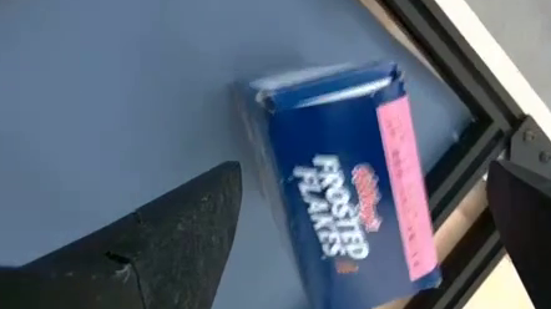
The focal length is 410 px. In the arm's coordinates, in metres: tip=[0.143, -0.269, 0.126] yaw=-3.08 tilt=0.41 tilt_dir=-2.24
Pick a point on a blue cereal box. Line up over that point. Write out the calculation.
Blue cereal box: pixel (327, 115)
Where the gripper would land: (367, 177)
Gap right in the image ≈ -0.012 m
Gap up in the image ≈ 0.018 m
Image right, in the arm's axes = (cos(yaw), sin(yaw)) = (cos(-3.08), sin(-3.08)) = (-0.998, -0.062)
Image up, in the arm's axes = (-sin(yaw), cos(yaw)) = (0.062, -0.998)
Move = gap right × image right + gap up × image up = -0.012 × (-0.998, -0.062) + 0.018 × (0.062, -0.998) = (0.013, -0.017) m
Goal = tip + move = (0.143, -0.269) + (0.013, -0.017) = (0.156, -0.286) m
Length of the move = √(0.013² + (-0.017)²) = 0.021 m
Lined up before the move (within 0.02 m)? 0.021 ≥ 0.02, so no
